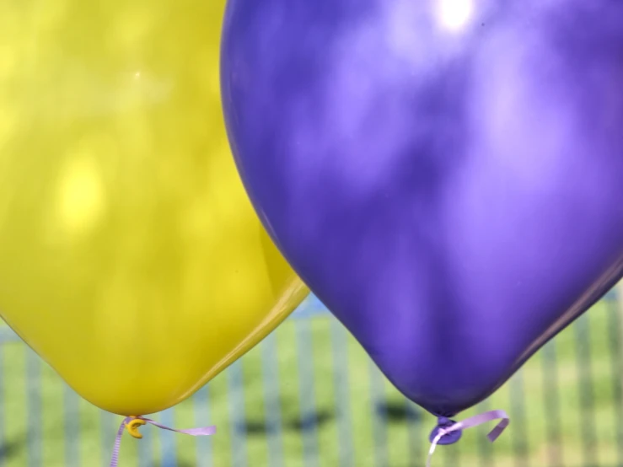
### How far is the spot at pixel (487,267) away from the purple ribbon at (471,425)?
12.2 centimetres.

### What is the depth value of the purple ribbon at (471,425)?
73.8 centimetres.

### Is distance camera to the spot at pixel (250,230) smaller than 110 centimetres?
Yes.

### Quick one: depth of the spot at pixel (51,91)?
76.6 centimetres.

### what depth is the spot at pixel (487,267) at
66.4 centimetres.

### Give me the range from the camera to the spot at pixel (84,88).
76.1 centimetres.

### Please give distance of the spot at pixel (51,91) from the spot at pixel (84,88).
2.3 centimetres.

